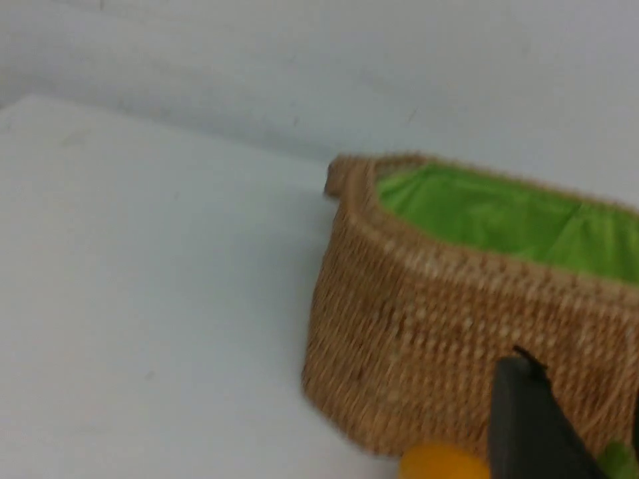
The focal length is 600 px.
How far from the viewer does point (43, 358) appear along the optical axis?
1.202ft

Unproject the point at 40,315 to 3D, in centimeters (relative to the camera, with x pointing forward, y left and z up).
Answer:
(40.1, 18.0, -4.9)

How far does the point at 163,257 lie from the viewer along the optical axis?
1.631ft

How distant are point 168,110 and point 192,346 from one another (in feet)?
1.59

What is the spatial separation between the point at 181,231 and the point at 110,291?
0.12 metres

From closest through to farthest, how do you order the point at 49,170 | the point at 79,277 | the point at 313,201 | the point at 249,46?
the point at 79,277 < the point at 49,170 < the point at 313,201 < the point at 249,46

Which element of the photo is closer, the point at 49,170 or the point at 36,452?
the point at 36,452

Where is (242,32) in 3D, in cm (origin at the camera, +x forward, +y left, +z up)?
(75.8, 9.5, 25.7)

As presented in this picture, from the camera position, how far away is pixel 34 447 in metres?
0.31

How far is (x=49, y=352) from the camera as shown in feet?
1.22

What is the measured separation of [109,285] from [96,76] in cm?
44.8

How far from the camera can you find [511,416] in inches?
3.49

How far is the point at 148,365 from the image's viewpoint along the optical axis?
381 millimetres

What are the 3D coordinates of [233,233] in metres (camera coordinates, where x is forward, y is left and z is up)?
(0.568, 0.080, 0.006)

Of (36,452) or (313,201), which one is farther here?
(313,201)

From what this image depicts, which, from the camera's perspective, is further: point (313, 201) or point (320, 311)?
point (313, 201)

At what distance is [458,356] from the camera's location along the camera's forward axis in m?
0.33

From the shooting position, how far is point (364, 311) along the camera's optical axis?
0.34 metres

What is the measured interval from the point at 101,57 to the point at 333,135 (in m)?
0.31

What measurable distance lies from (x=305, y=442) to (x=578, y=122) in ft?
1.88

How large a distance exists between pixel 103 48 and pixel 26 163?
0.824ft

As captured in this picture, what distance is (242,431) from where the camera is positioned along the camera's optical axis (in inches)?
13.78

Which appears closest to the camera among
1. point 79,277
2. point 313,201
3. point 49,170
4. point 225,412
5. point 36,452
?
point 36,452
